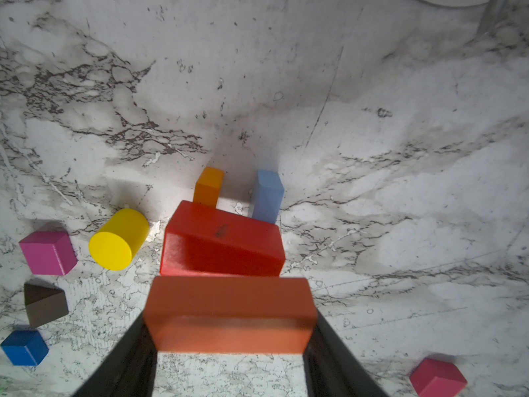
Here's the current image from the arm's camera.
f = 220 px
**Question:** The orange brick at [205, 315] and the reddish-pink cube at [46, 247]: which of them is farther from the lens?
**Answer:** It's the reddish-pink cube.

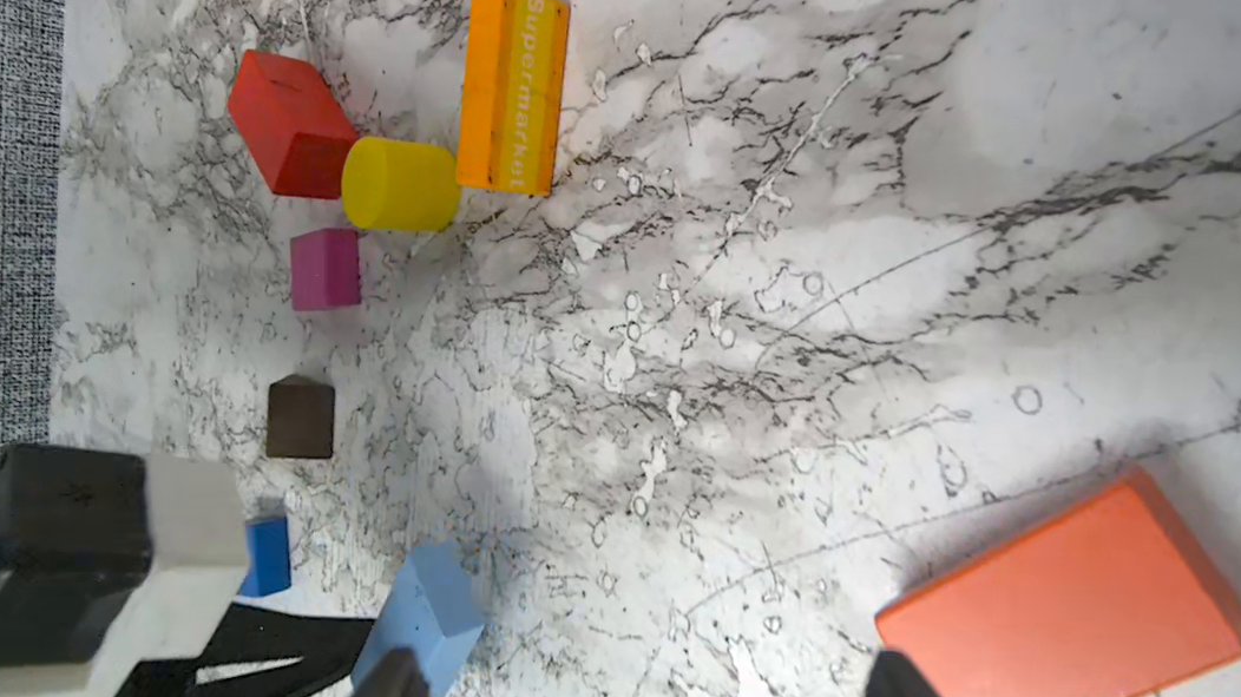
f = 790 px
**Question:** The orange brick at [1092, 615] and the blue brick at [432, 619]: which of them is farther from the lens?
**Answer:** It's the blue brick.

